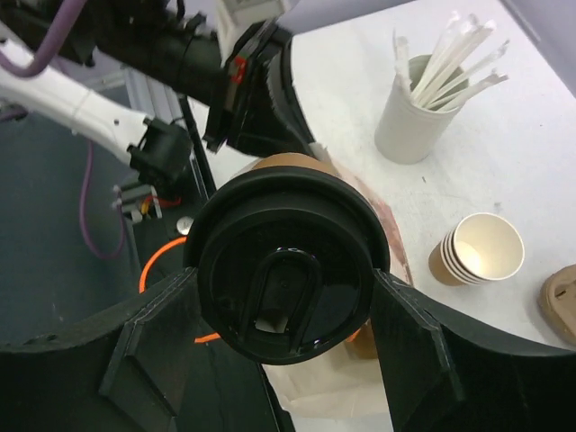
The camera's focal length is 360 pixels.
I'm trying to tell which is farther from the camera, the black lid at (286,261) or pixel (116,243).
=> pixel (116,243)
How far is pixel (186,188) beyond pixel (409,348) as seen from the camera? A rough figure will do.
=> 52 cm
From this vantage point, how far off is pixel (352,79)? A rough figure will do.
=> 70 cm
Is pixel (445,18) out past 30 cm from the camera?
=> yes
If you measured from the camera, would pixel (148,172) or pixel (291,330) be closer?
=> pixel (291,330)
If I drew a straight line from the black lid at (286,261) to pixel (116,243), how long would it be? A rough figure will do.
=> 53 cm
Let me check the distance from pixel (352,79) to pixel (409,348). A rough figure will do.
=> 69 cm
